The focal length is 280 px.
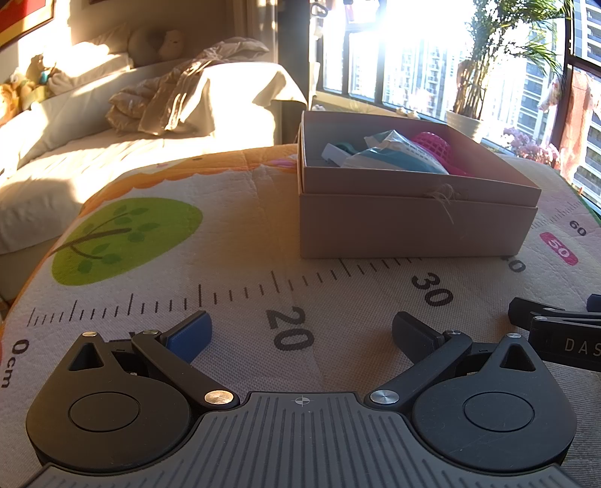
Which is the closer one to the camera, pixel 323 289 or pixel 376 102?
pixel 323 289

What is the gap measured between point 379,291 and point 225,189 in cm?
19.4

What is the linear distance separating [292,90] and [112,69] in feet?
3.086

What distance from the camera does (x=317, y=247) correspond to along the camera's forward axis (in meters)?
0.196

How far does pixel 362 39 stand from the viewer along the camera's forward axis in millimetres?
2575

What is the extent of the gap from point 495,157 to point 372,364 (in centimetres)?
23.2

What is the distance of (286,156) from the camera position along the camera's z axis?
1.178 feet

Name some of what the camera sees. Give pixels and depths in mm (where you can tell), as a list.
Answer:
- printed ruler play mat (233, 240): 219 mm
- blue-and-white plastic packet (394, 156): 209 mm
- pink plastic mesh basket (432, 145)
- open beige cardboard box (413, 222): 182 mm

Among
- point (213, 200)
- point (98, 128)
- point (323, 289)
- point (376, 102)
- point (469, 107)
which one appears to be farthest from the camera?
point (376, 102)

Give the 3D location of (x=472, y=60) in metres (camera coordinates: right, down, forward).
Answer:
(1.151, -1.264, 1.324)

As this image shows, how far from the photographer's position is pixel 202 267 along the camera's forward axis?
0.193 meters

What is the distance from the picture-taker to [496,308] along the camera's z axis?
6.31 inches

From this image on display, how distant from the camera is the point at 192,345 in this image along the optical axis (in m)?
0.116

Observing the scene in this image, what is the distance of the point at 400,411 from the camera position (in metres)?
0.057

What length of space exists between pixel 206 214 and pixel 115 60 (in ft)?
4.377

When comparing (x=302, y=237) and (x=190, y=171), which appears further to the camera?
(x=190, y=171)

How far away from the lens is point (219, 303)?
0.550 feet

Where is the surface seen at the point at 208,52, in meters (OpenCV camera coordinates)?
(-0.330, -0.693, 0.786)
